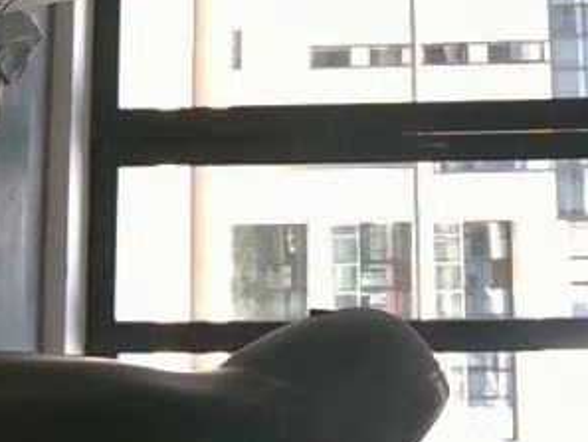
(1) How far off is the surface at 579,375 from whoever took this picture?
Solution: ~2.03 metres
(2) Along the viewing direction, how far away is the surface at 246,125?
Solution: ~2.18 metres
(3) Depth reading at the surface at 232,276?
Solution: ~2.26 metres
